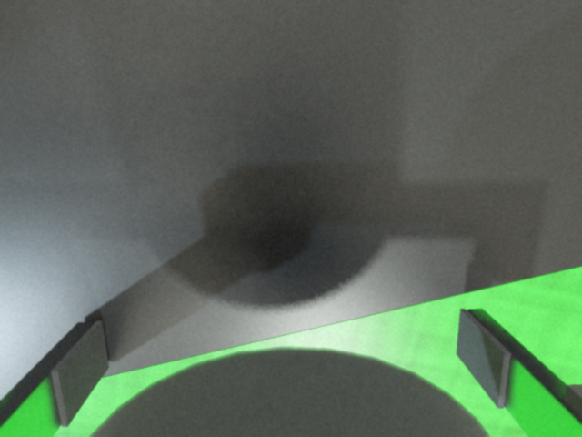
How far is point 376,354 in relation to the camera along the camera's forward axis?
0.452 ft

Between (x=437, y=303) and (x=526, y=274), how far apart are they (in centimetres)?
3.5

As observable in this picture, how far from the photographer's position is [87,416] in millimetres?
144

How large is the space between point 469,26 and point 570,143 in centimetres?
3.8

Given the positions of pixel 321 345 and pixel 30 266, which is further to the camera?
pixel 321 345

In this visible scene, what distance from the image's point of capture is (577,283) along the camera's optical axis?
0.429ft

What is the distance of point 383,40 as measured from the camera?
0.087m

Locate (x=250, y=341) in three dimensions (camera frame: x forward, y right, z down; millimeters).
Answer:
(108, -11, 34)

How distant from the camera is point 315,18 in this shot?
3.37 inches

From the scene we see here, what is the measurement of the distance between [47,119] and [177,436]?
85 mm

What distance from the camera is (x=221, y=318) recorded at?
106 millimetres

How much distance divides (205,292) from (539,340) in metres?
0.118

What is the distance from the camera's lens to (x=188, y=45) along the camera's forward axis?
0.087 meters

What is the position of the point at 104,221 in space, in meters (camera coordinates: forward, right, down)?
(0.098, -0.047, 0.001)

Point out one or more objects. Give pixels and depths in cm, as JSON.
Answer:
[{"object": "box", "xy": [275, 165], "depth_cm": 9.4}]

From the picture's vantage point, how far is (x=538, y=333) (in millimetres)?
136
